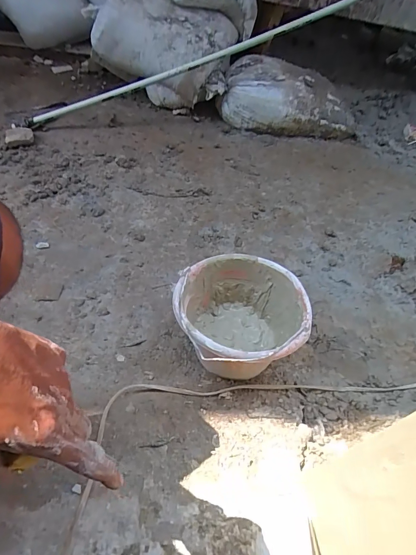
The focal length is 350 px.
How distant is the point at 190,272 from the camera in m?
0.661

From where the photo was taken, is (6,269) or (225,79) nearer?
(6,269)

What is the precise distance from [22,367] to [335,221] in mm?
951

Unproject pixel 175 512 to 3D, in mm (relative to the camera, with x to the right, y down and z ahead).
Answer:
(-46, 329, 485)

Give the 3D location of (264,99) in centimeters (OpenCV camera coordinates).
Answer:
(18.4, -58.4, 113.8)

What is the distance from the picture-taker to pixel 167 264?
86.3cm

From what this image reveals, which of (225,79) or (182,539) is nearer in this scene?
(182,539)

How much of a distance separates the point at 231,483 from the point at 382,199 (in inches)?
36.82

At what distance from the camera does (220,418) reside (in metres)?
0.609

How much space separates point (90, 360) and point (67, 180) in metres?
0.593

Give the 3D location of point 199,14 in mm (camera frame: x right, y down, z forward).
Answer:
(-28, -876, 1154)

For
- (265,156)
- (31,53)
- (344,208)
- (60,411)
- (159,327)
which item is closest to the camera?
(60,411)

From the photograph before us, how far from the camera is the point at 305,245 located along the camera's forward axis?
94.2cm

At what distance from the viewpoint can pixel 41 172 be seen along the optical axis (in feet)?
3.400

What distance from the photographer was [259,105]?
1.157 meters

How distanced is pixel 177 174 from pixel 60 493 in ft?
2.863

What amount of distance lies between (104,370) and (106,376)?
13 millimetres

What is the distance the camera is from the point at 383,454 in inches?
12.80

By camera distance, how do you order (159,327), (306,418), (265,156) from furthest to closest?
(265,156), (159,327), (306,418)

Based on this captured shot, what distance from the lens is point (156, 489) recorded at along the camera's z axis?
1.657 feet

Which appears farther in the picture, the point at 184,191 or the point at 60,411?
the point at 184,191

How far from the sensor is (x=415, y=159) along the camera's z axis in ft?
4.071

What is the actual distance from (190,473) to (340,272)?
61.4 centimetres
